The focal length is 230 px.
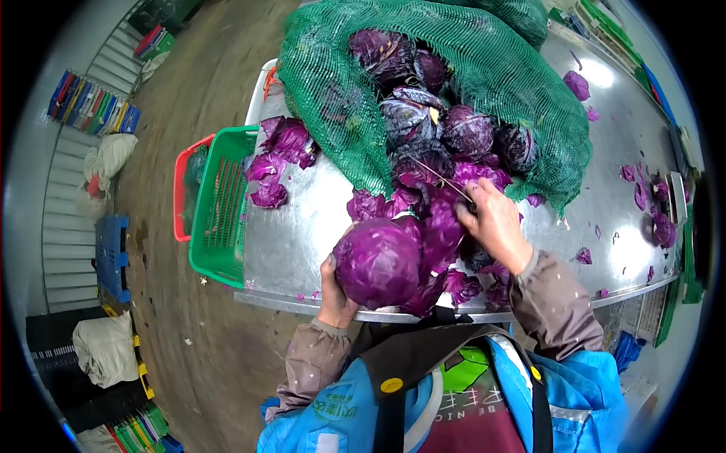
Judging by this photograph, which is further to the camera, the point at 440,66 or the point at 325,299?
the point at 440,66

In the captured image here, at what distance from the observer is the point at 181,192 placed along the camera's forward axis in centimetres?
112.5

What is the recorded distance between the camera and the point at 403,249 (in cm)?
26.6

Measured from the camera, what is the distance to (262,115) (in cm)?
52.2

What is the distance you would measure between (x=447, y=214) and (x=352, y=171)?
0.638 feet

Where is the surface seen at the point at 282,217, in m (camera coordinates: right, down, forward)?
(-0.159, -0.032, 0.490)

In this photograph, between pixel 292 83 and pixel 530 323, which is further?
pixel 292 83

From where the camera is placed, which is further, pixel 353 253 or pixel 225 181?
pixel 225 181

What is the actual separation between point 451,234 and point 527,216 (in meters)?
0.26

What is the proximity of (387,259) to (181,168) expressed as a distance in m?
1.46

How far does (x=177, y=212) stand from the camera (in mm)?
1143

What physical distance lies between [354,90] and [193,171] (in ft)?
4.01

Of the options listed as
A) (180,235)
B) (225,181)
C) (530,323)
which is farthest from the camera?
(180,235)

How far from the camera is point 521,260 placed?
0.23 m

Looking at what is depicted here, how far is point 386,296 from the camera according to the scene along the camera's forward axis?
263 mm

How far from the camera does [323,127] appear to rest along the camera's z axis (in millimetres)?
366

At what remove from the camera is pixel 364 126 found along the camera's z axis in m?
0.37

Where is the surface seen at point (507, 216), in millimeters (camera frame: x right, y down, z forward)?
(189, -19, 244)

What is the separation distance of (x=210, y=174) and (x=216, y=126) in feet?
3.09

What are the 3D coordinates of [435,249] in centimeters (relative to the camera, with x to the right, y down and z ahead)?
(12.5, 2.8, 35.0)

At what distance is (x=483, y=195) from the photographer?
25.4 centimetres

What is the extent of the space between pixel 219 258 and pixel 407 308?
86.3 cm

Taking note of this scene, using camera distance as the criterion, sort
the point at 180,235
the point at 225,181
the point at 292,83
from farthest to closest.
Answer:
the point at 180,235 > the point at 225,181 > the point at 292,83
